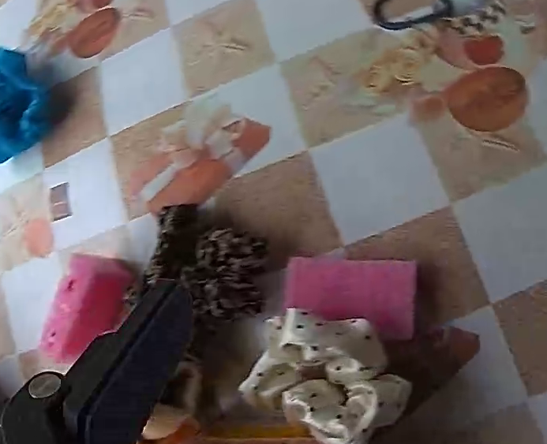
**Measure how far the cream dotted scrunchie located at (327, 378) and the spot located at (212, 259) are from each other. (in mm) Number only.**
88

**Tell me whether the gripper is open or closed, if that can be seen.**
Can't tell; only part of it is clearly visible

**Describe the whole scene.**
Several small items lie on a checked surface of white and tan squares decorated with printed pictures. There are two pink blocks, a cream scrunchie with dark dots, a dark brown patterned bunched fabric item and a bright blue crumpled item at the left edge. A black gripper part reaches in from the lower left.

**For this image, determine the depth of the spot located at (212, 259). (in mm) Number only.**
266

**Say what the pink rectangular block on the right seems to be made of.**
Sponge or foam

